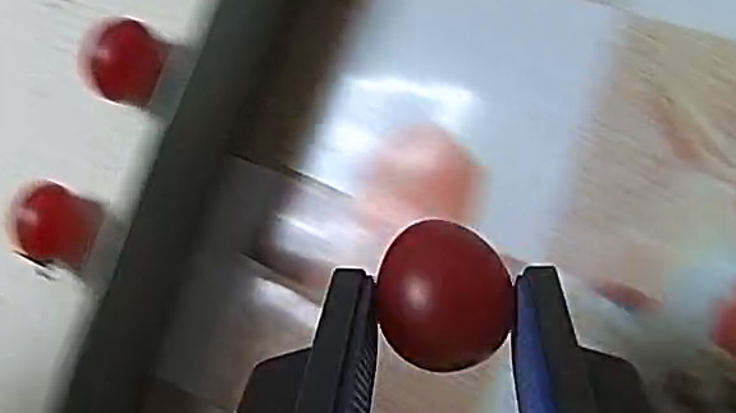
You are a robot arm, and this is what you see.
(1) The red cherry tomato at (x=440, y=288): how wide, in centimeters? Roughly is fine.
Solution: About 2 cm.
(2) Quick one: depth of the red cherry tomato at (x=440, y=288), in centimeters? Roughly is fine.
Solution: About 12 cm.
